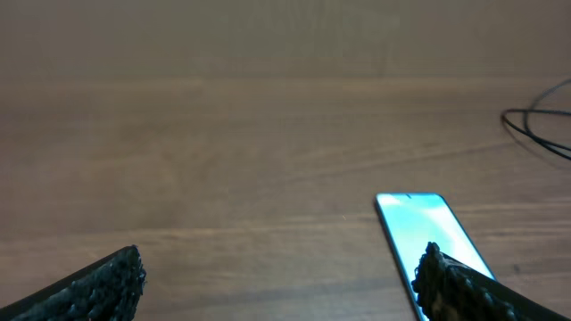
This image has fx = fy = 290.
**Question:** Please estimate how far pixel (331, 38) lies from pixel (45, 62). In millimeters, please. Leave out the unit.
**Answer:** 511

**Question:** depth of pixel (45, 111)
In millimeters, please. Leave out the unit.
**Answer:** 445

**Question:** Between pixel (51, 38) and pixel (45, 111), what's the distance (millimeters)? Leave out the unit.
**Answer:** 136

